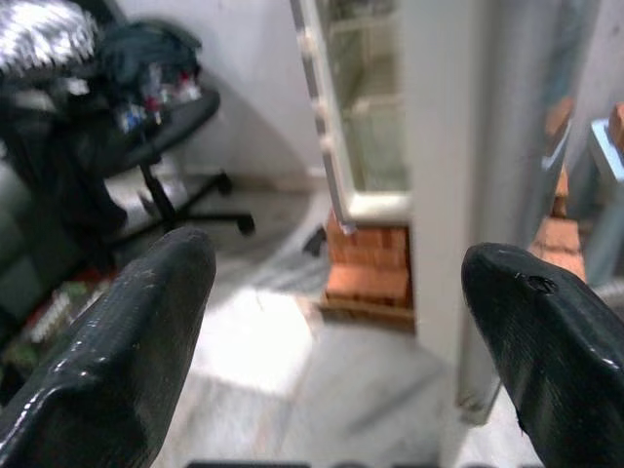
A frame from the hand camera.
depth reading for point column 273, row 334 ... 102.8 centimeters
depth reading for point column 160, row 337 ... 6.8 centimeters
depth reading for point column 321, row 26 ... 71.2 centimeters
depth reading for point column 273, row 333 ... 103.1 centimeters
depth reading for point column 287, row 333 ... 102.2 centimeters
